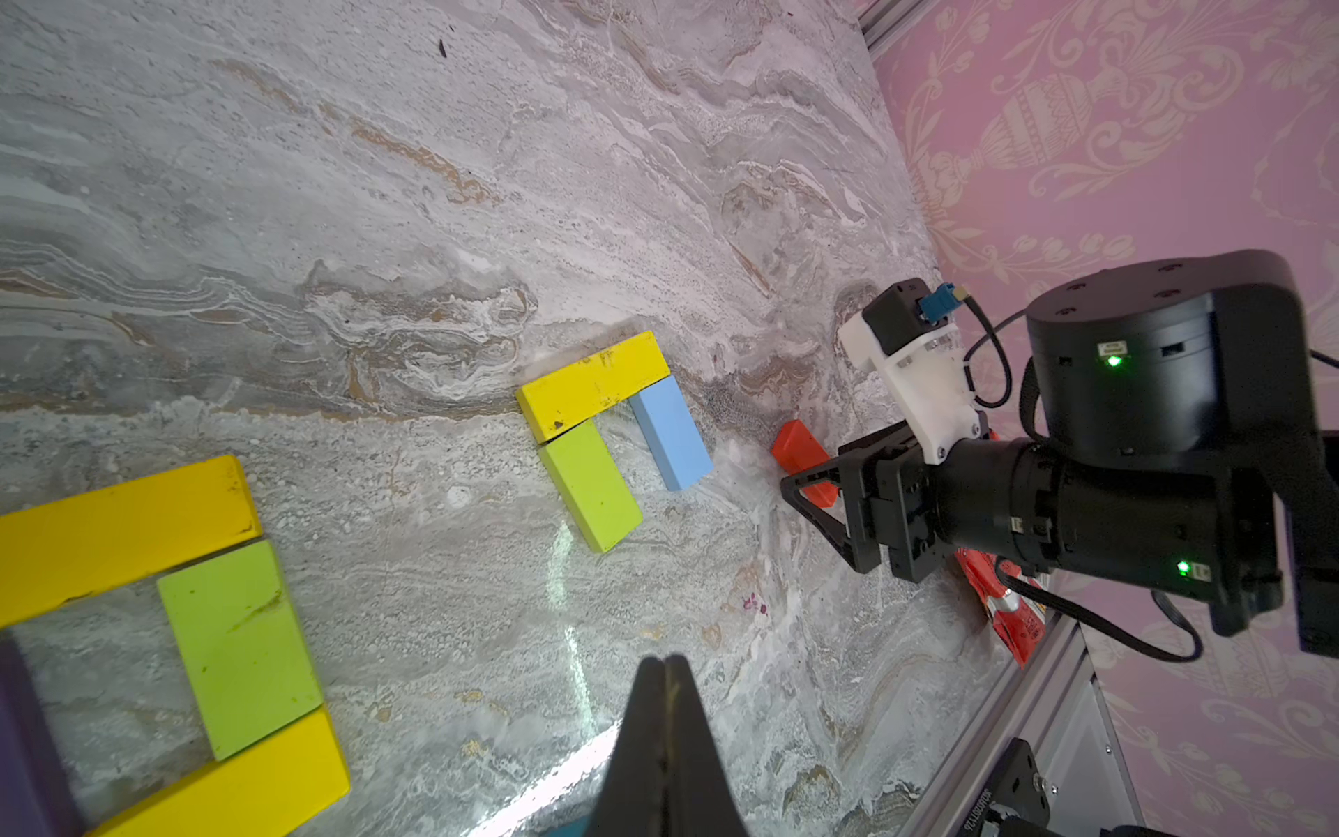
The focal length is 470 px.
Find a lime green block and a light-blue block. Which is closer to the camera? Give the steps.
Lime green block: pixel (225, 600), depth ~ 16.2 cm
Light-blue block: pixel (667, 423), depth ~ 27.9 cm
Compare the depths: 16.2 < 27.9
Answer: lime green block
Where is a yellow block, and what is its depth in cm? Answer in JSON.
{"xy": [132, 547], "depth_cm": 15.2}
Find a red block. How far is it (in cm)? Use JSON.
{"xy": [797, 451], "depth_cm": 33.8}
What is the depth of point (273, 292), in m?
0.199
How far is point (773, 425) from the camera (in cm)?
34.9
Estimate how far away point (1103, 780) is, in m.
0.526
